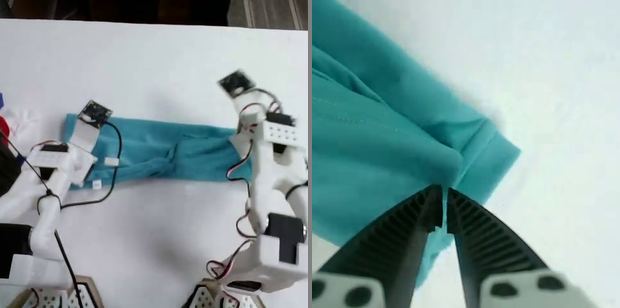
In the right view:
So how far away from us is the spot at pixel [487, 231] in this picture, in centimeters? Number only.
10.0

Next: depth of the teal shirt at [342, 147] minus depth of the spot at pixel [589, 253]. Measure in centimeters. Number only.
-6.7

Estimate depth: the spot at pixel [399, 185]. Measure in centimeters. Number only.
14.8

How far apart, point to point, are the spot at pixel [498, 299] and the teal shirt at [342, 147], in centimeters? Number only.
10.3

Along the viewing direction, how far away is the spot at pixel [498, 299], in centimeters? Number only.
7.1

